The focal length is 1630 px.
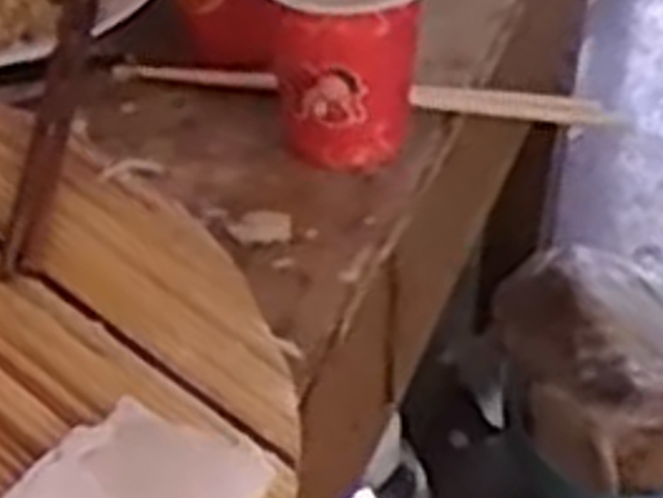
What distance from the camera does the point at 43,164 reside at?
691 millimetres

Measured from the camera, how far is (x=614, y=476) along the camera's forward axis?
1.054 meters

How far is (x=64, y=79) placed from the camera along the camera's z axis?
75.9 cm

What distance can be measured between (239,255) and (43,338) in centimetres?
9.3

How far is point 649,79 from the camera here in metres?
1.742

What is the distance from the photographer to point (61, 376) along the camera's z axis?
0.594 m

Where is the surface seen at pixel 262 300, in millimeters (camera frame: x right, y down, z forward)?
(-27, 20, 644)

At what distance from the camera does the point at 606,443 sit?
1.058 meters

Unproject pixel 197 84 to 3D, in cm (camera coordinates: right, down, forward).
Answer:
(-6.3, -7.7, 76.4)

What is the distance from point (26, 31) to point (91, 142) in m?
0.063

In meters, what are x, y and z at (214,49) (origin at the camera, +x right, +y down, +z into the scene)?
(-0.056, -0.096, 0.779)

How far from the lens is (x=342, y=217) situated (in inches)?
26.93

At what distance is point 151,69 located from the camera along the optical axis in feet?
2.529

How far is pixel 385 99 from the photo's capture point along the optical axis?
693 millimetres
